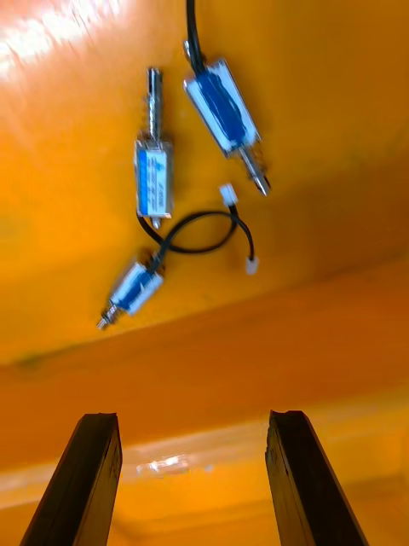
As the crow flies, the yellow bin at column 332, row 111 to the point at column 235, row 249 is 7.1 centimeters.
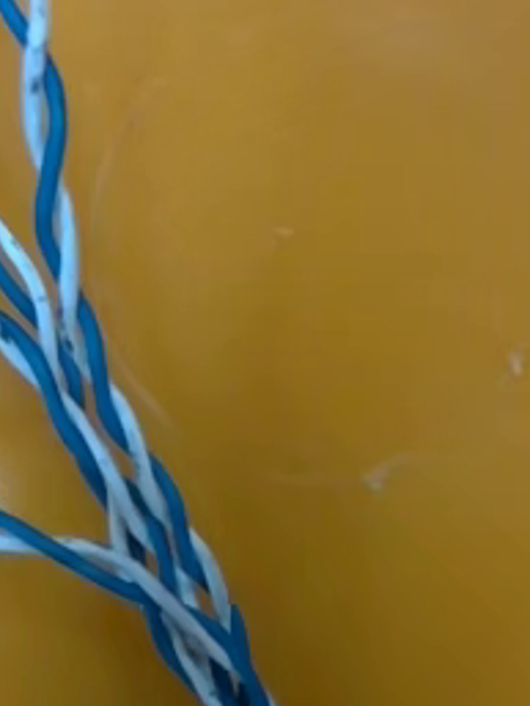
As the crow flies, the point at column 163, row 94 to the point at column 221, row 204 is 0.8 centimeters.
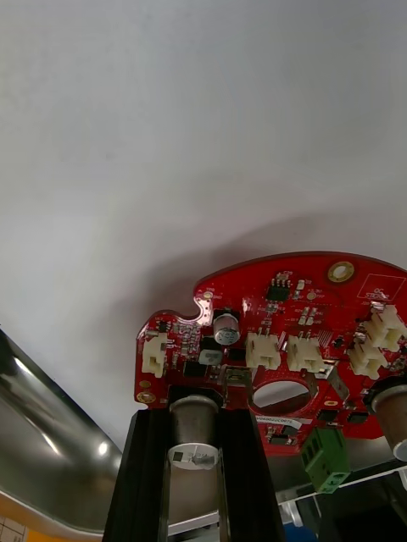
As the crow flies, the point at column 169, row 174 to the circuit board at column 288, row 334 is 5.5 centimeters.
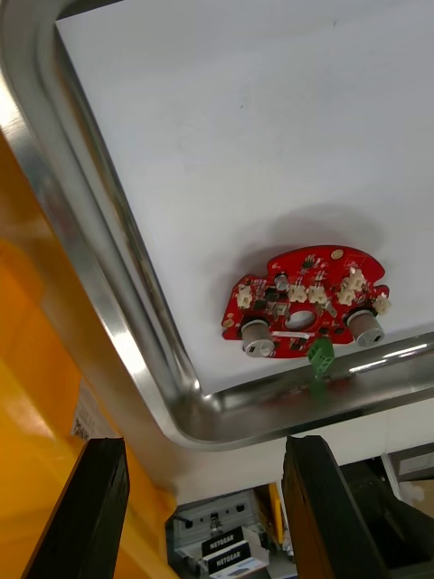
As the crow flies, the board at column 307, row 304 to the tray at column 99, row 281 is 11.1 centimeters.
